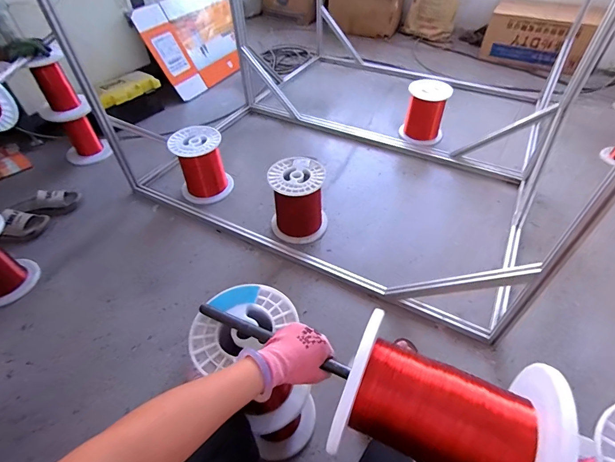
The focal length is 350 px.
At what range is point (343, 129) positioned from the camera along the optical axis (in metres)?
1.74

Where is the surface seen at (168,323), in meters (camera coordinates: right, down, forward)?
(-0.416, 0.277, 1.052)

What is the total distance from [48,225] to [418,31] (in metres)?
2.49

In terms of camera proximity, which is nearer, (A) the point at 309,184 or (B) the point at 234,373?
(B) the point at 234,373

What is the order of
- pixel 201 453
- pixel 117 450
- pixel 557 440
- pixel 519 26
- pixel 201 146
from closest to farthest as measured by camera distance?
pixel 117 450 < pixel 557 440 < pixel 201 453 < pixel 201 146 < pixel 519 26

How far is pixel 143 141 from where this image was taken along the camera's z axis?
70.88 inches

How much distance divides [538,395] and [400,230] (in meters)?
0.91

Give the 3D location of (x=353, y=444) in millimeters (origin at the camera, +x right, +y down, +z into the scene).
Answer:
(106, 487, 786)

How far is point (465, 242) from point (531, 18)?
5.634ft

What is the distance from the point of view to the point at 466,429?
389 mm

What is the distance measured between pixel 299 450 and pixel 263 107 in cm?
162.4

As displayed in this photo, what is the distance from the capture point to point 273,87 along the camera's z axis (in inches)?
75.57

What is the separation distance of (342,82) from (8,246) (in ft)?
6.08

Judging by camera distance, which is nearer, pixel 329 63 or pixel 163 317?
pixel 163 317

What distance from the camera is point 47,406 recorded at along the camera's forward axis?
90.5 cm

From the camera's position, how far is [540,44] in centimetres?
209.9

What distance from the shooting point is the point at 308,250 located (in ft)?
4.01

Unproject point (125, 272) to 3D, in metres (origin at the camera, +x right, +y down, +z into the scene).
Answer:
(-0.632, 0.144, 1.223)

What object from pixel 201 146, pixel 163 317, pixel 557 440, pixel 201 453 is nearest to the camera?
pixel 557 440

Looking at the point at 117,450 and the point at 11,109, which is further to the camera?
the point at 11,109

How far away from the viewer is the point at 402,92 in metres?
2.06

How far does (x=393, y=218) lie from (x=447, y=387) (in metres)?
0.98

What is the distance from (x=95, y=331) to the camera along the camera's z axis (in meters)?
1.05
